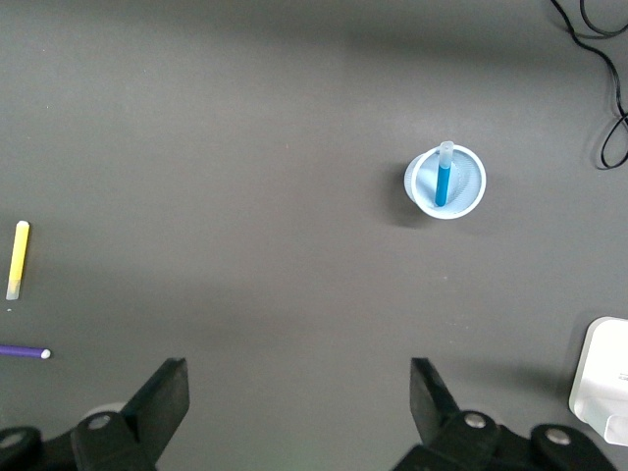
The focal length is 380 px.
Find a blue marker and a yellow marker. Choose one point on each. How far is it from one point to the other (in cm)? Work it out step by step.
Blue marker: pixel (445, 152), depth: about 44.8 cm
Yellow marker: pixel (23, 226), depth: about 59.7 cm
Offset in the image plane: about 62.4 cm
Depth offset = 59.7 - 44.8 = 14.9 cm
Distance = sqrt(offset in the image plane^2 + depth offset^2) = sqrt(62.4^2 + 14.9^2) = 64.2 cm
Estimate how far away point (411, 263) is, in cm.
57.5
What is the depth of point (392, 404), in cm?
60.5
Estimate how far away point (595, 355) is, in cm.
56.7
